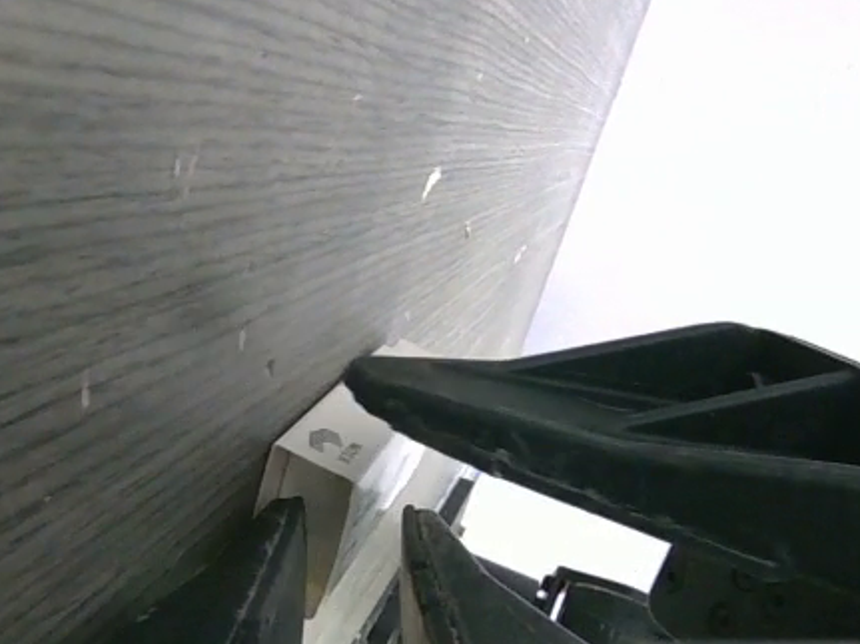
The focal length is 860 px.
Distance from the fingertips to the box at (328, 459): 0.01 m.
